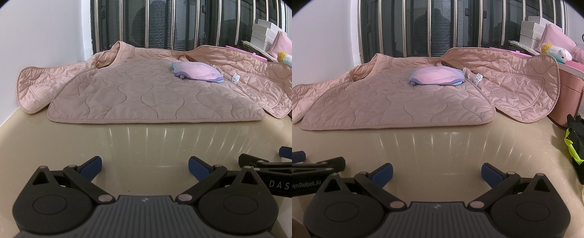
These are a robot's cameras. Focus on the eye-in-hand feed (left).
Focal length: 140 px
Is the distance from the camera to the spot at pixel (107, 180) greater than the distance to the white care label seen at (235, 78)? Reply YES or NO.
NO
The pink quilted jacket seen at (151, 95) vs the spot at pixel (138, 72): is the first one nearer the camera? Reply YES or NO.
YES
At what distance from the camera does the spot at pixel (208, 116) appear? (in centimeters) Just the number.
22
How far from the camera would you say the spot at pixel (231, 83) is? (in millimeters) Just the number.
360
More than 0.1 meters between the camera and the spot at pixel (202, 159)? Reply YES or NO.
YES
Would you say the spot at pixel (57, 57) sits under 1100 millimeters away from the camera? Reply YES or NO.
YES
